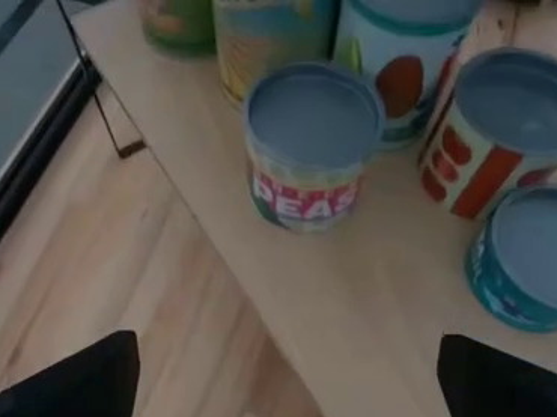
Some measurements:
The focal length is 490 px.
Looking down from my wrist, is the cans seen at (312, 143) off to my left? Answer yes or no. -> No
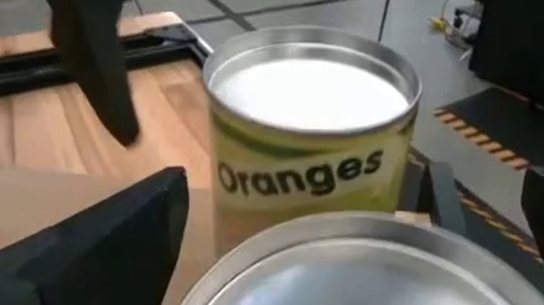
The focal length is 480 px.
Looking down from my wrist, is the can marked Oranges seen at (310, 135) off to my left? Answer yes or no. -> Yes
